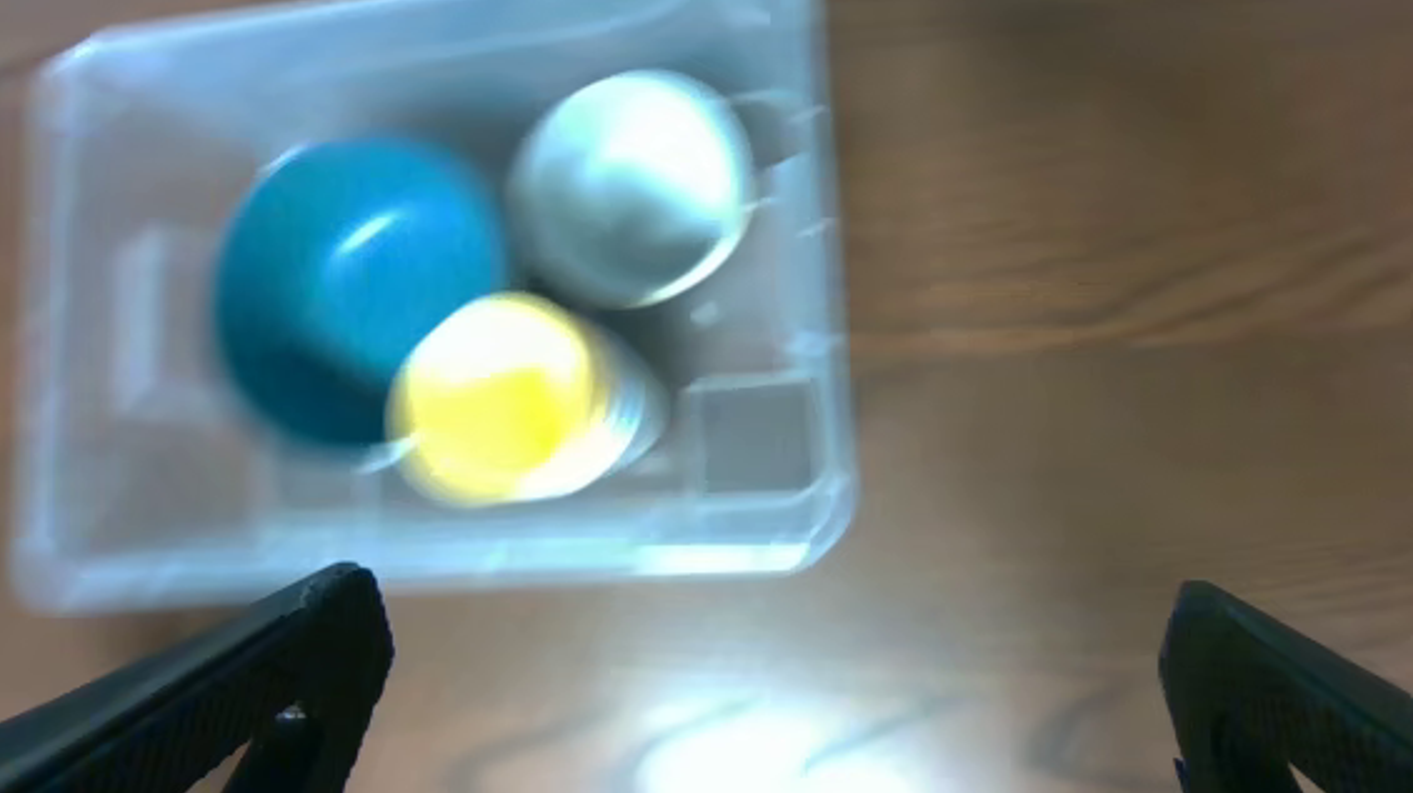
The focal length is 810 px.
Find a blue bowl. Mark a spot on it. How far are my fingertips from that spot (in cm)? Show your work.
Where the fingertips would meet: pixel (761, 642), depth ≈ 9.5 cm
Blue bowl: pixel (366, 248), depth ≈ 46.2 cm
Forward = object depth - fingertip depth = 46.2 - 9.5 = 36.7 cm
Right of the fingertips ≈ -22.6 cm
Down from the fingertips ≈ -8.9 cm
Distance = √(forward² + right² + down²) = √(36.7² + (-22.6)² + (-8.9)²) = 44.0 cm
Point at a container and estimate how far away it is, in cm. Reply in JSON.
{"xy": [178, 511], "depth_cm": 43.5}
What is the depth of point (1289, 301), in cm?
43.8
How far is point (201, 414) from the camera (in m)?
0.454
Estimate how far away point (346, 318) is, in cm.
46.2
